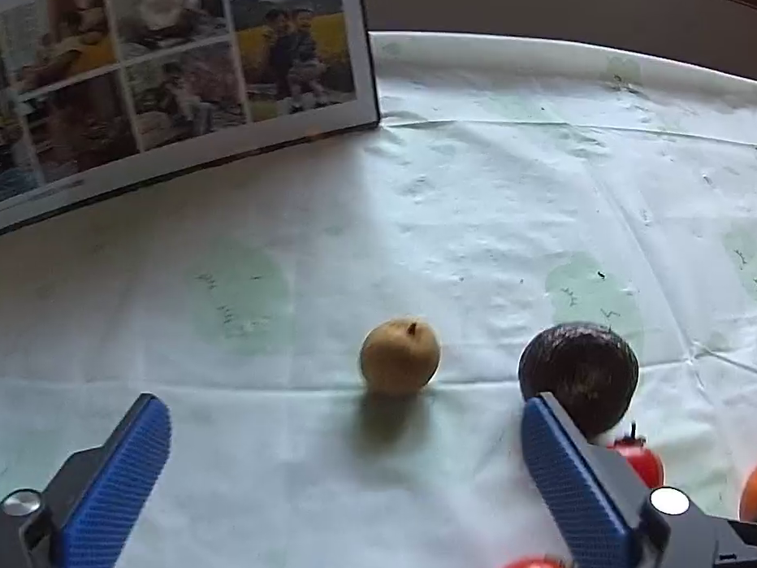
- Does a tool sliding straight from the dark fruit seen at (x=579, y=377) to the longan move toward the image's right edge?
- no
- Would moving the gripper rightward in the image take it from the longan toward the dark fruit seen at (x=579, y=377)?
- yes
